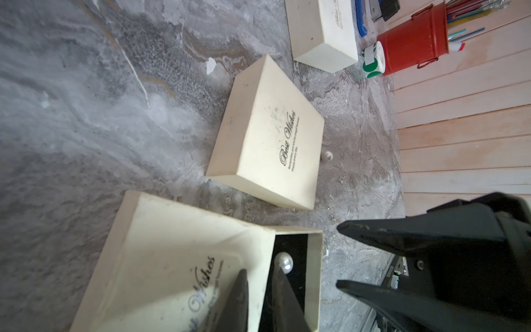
For the TCP to aim directly at the box seen at (264, 160), the required in-plane correction is 2 mm to the right and 42 mm up.
